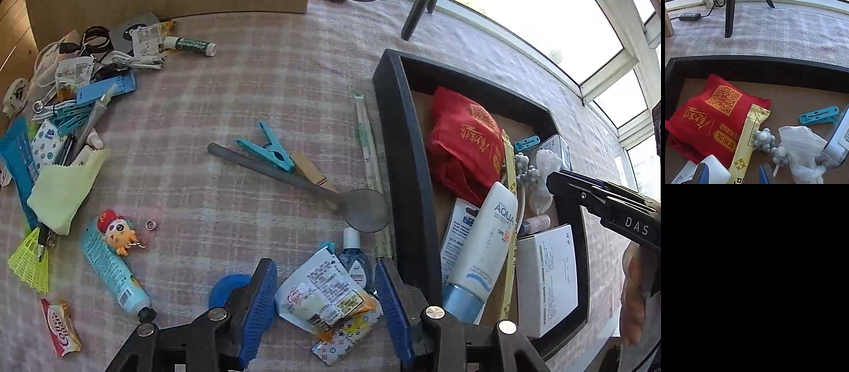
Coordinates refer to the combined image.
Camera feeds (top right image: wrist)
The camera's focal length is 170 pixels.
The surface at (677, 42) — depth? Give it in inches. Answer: Close to 13.3 inches.
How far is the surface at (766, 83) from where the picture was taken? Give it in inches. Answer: About 10.2 inches from the camera.
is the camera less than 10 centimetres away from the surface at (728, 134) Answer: No
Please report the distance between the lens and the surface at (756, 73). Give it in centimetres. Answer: 24.7 centimetres.
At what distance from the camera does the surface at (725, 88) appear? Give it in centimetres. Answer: About 20.9 centimetres from the camera.
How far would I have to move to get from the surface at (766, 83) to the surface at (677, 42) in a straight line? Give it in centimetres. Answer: About 22.9 centimetres, straight-line.
